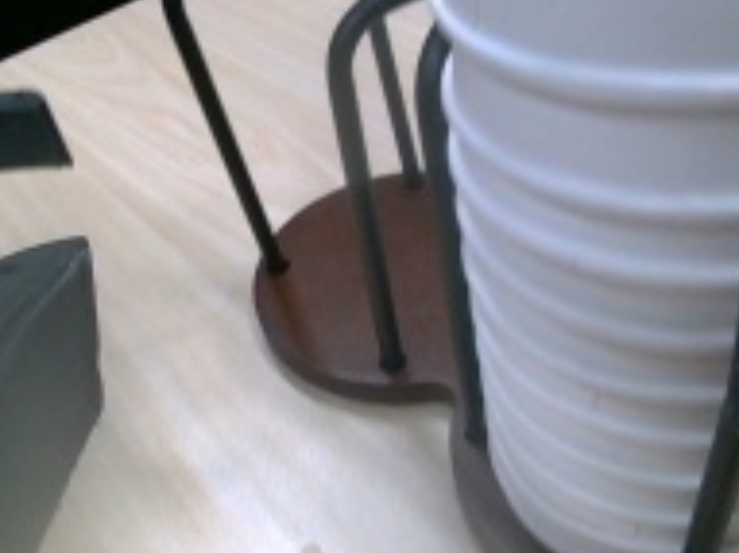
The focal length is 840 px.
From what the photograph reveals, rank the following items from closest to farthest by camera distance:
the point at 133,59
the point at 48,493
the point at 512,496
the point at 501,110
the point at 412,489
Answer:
the point at 48,493 < the point at 501,110 < the point at 512,496 < the point at 412,489 < the point at 133,59

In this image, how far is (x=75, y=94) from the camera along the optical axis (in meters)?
0.460

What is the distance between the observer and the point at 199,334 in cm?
29.9

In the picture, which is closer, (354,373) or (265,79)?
(354,373)

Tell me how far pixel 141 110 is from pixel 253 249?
0.149 metres

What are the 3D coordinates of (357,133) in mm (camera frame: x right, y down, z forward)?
(-3, -34, 201)

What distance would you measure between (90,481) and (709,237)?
0.204 m

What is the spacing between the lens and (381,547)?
8.98 inches

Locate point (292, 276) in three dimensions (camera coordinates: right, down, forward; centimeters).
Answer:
(-2.7, 0.0, 29.6)

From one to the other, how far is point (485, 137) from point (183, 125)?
29.9cm

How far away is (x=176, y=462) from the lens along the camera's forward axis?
26.0 cm

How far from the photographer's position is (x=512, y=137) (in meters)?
0.133

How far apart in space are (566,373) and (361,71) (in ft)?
0.963

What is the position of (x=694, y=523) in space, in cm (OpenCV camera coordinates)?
(6.2, 4.7, 16.6)

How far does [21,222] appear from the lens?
0.373m

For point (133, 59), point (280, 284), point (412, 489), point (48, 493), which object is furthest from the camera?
point (133, 59)

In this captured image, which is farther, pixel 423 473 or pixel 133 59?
pixel 133 59

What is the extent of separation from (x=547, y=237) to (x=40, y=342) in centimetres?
8.5

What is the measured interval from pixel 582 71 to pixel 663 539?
0.369ft

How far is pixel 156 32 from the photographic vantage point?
503mm

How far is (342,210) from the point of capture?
0.318 metres

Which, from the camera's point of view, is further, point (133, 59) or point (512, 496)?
point (133, 59)

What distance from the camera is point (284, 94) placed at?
0.419 meters
